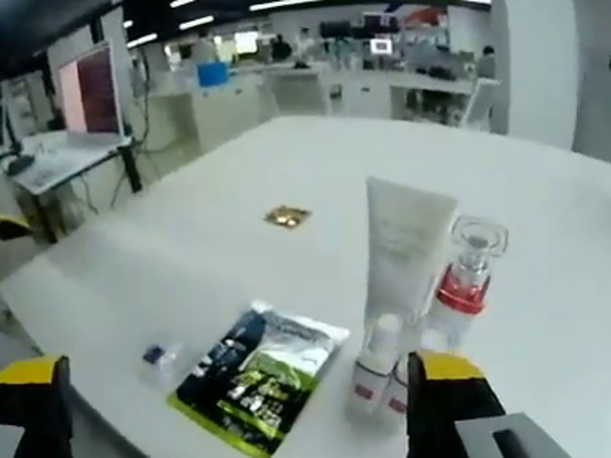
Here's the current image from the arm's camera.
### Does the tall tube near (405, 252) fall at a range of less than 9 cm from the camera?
No.

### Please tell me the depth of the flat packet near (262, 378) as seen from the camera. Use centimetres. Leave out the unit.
27.6

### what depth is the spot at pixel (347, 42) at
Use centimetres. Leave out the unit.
450.4

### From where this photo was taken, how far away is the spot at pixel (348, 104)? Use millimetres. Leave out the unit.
2356

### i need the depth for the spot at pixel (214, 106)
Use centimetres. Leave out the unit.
271.8

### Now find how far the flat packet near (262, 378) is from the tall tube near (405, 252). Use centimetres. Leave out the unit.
18.1

